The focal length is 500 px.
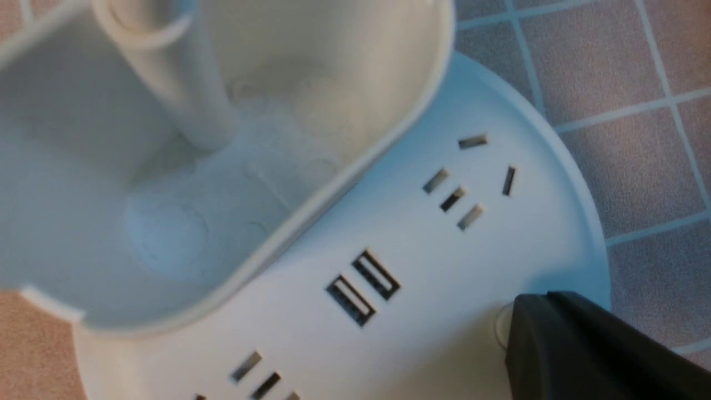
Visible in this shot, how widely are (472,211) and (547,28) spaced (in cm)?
7.1

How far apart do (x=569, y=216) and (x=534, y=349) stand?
0.124ft

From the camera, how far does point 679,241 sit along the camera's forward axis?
15.0 cm

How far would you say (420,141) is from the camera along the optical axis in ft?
0.375

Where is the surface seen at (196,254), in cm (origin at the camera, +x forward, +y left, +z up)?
(12.0, 3.9, -1.1)

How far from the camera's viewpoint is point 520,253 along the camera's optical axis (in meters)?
0.115

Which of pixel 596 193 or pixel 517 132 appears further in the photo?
pixel 596 193

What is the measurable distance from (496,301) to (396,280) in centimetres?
2.3

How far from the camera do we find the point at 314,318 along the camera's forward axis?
0.355 ft

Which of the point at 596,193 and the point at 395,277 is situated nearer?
the point at 395,277

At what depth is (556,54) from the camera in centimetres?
15.0

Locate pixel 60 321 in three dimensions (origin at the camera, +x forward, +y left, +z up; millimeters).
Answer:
(130, 77, -30)

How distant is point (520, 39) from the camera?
0.487 ft

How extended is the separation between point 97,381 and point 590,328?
0.101 meters

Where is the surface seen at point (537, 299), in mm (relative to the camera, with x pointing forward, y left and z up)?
(110, -39, -20)

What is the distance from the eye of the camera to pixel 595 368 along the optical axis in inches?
3.26

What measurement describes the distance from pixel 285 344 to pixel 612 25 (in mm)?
134

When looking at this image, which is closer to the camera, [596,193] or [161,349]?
[161,349]

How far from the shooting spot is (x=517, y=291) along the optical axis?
0.114 meters

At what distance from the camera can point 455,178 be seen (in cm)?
11.5

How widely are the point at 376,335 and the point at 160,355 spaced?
0.148ft
